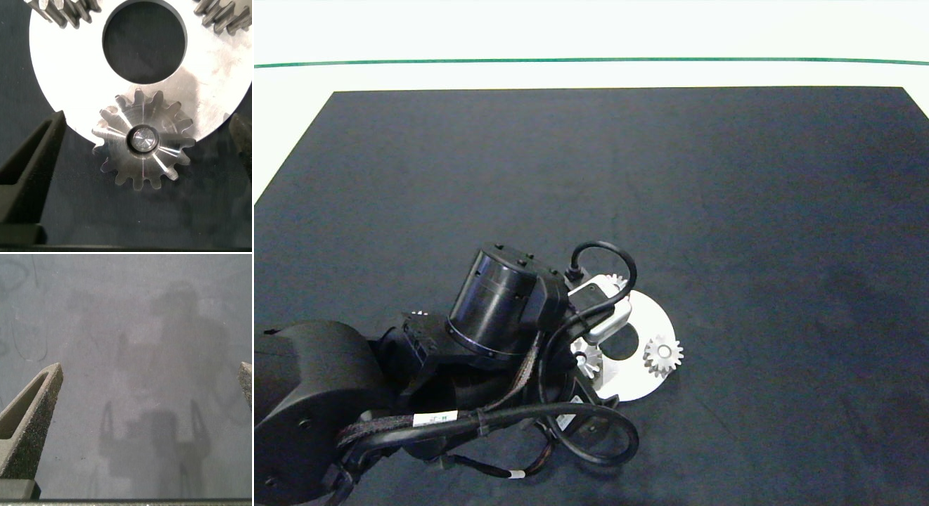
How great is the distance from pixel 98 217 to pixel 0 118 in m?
0.093

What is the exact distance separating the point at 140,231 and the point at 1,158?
107 millimetres

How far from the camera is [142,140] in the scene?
0.360 feet

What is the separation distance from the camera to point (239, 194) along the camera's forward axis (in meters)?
0.153

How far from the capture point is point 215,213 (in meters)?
0.155

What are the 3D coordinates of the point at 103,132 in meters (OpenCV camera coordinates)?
(-0.011, 0.003, 0.110)

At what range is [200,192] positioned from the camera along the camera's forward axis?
154 millimetres

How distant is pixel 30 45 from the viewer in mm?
137

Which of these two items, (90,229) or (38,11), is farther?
(90,229)

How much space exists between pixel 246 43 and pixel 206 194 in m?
0.100

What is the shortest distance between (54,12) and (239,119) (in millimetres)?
112

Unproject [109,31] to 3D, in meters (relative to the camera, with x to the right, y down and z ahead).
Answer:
(-0.010, -0.058, 0.140)

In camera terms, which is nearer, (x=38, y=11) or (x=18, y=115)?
(x=38, y=11)

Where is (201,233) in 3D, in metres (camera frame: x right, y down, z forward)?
(0.053, 0.075, 0.157)

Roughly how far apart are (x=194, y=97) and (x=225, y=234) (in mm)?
99

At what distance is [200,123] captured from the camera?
141 mm

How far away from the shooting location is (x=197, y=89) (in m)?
0.138

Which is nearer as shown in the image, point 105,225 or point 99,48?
point 99,48

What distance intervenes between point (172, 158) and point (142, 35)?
79 millimetres

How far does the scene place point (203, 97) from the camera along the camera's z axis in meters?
0.139

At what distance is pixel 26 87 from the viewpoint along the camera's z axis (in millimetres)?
146
